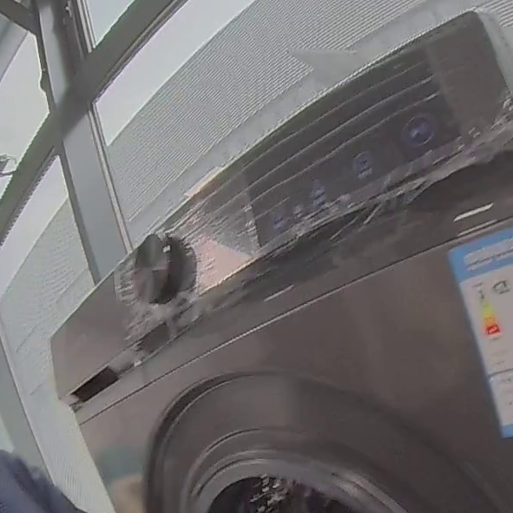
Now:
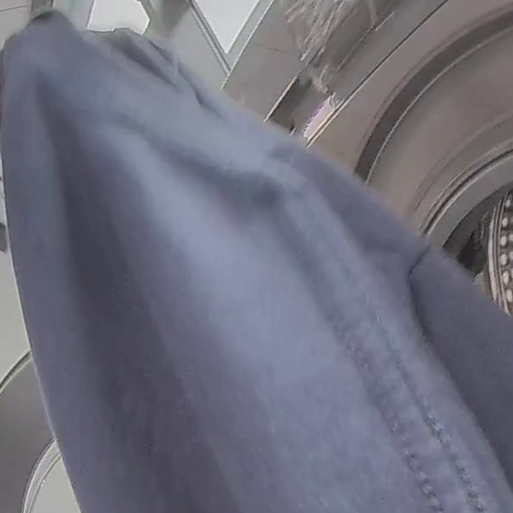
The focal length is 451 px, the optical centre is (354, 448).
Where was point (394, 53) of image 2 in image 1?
[184, 366]
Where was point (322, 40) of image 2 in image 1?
[140, 333]
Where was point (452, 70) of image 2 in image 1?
[220, 392]
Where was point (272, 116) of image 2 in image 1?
[102, 370]
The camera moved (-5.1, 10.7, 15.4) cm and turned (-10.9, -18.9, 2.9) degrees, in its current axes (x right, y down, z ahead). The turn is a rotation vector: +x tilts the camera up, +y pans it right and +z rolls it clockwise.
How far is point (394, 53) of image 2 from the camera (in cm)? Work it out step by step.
In image 1: (184, 366)
Lens distortion: too large to triangulate
Depth ≈ 22.3 cm
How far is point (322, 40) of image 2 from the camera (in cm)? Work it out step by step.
In image 1: (140, 333)
Lens distortion: too large to triangulate
Depth ≈ 23.9 cm
